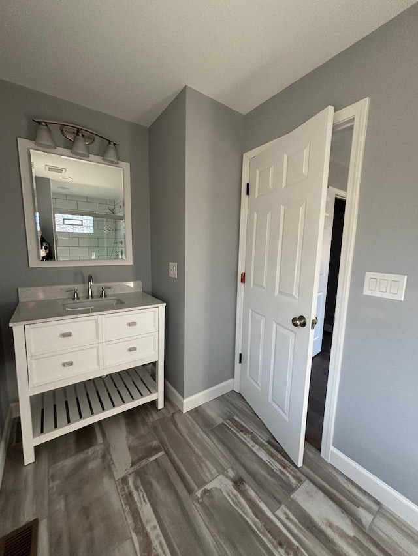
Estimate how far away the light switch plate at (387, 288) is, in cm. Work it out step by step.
Edges: (363, 284), (405, 289)
Physical size ≈ 21.1 cm
Size in pixels = √((405 − 363)² + (289 − 284)²) = 42 px
Focal length ≈ 230 px
Depth = focal length × physical size / size in pixels = 230 × 21.1 / 42 = 115.5 cm
